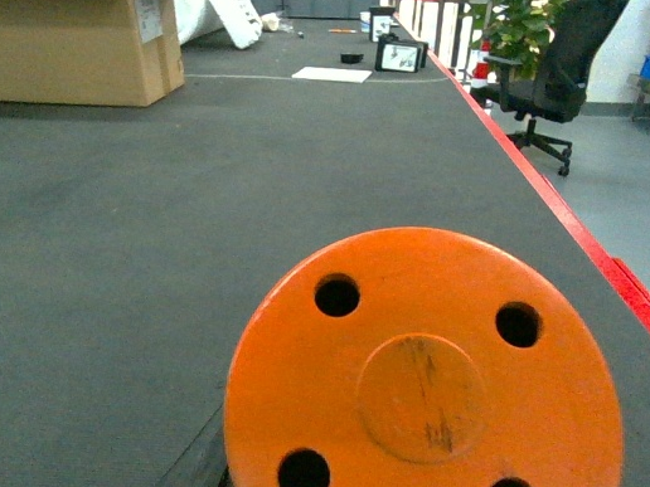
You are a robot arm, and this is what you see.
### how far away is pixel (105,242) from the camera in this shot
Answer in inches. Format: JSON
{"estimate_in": 24.7}

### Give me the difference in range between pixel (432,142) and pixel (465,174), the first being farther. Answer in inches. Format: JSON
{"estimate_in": 5.3}

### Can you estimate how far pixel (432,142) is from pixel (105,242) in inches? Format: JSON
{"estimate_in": 25.1}

